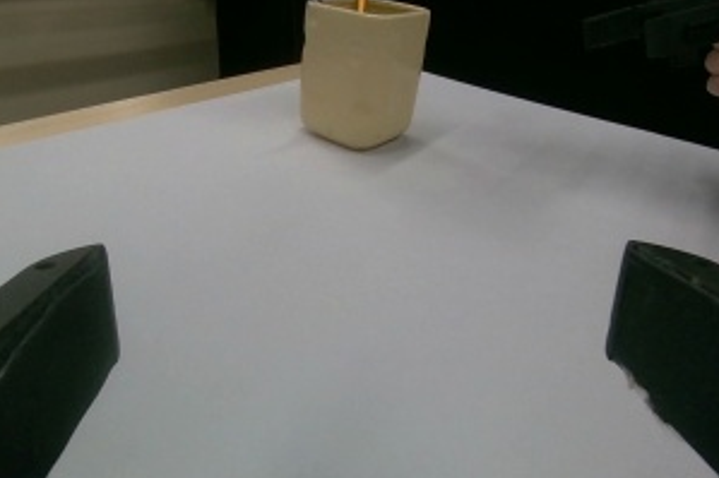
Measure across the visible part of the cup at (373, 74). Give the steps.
True size ≈ 10.1 cm
Edges: (300, 68), (420, 78)
Size in pixels = sqrt((420 - 300)^2 + (78 - 68)^2) = 120 px
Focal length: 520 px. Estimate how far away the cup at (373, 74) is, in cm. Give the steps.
Depth = focal length * true size / size in pixels = 520 * 10.1 / 120 = 43.8 cm
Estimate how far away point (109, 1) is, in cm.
151.0
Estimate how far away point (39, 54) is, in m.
1.416
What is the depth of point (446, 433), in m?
0.206
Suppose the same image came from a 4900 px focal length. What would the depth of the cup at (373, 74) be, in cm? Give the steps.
Depth = focal length * true size / size in pixels = 4900 * 10.1 / 120 = 412.4 cm
